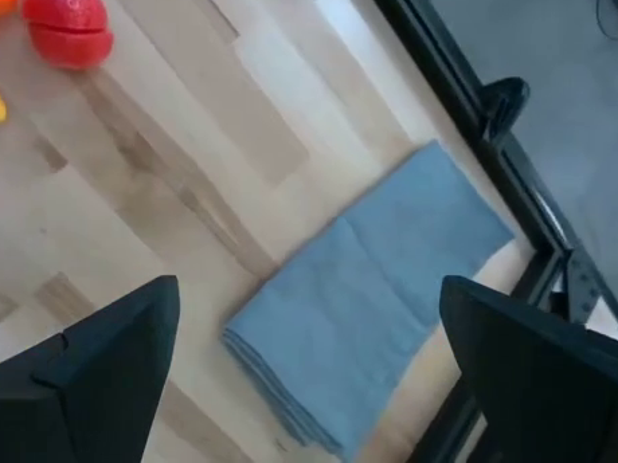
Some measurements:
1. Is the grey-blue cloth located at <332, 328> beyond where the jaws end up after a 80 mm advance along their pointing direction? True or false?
true
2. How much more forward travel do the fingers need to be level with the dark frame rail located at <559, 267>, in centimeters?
approx. 27.7 cm
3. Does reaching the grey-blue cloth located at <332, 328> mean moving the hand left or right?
right
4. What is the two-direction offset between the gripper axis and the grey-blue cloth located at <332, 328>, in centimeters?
right: 2.4 cm; down: 12.6 cm
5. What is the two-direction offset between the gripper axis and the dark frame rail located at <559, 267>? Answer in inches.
right: 9.9 in; down: 5.2 in
